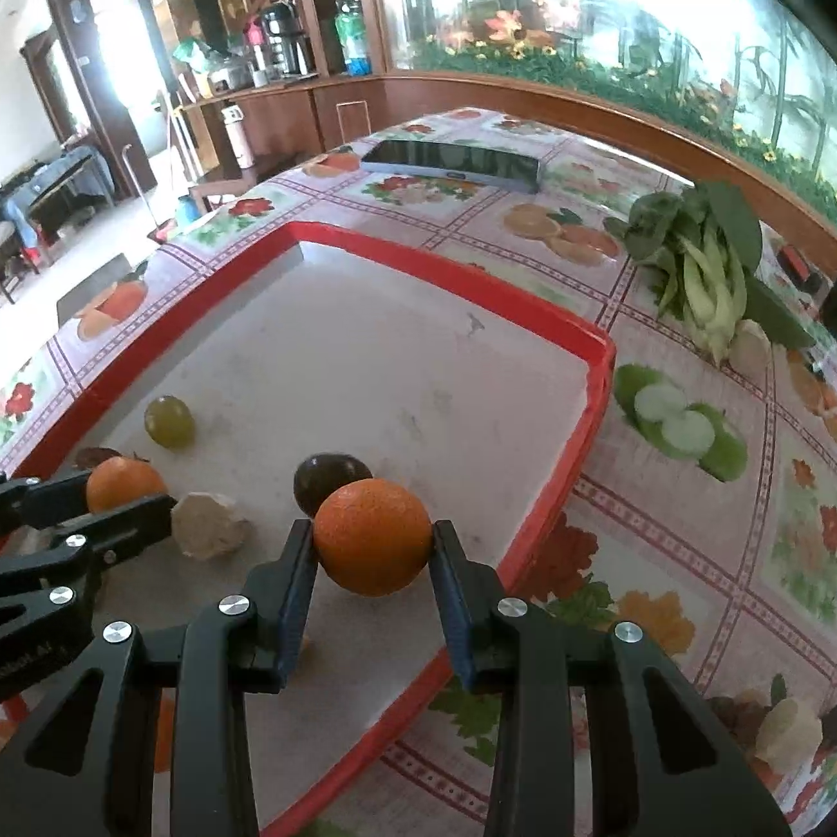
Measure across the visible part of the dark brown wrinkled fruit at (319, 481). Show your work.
Physical size ≈ 2.5 cm
Edges: (295, 498), (354, 457)
Size in the image = √((354 − 295)² + (498 − 457)²) = 72 px
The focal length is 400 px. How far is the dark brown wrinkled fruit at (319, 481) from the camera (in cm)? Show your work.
Depth = focal length × physical size / size in the image = 400 × 2.5 / 72 = 13.9 cm
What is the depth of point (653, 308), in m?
0.185
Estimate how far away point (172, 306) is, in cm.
19.1
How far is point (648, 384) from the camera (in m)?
0.159
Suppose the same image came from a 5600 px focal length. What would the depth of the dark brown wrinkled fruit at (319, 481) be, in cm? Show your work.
Depth = focal length × physical size / size in the image = 5600 × 2.5 / 72 = 194.4 cm
